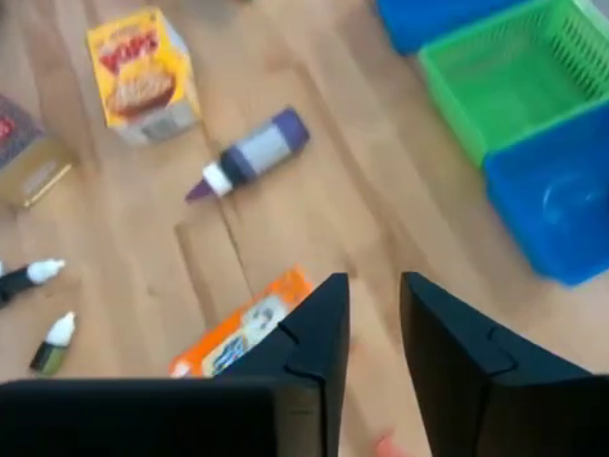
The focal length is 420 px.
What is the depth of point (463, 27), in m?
0.390
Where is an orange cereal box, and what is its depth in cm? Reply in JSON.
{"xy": [138, 50], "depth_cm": 38.3}
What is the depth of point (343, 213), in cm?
36.6
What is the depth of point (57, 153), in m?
0.374
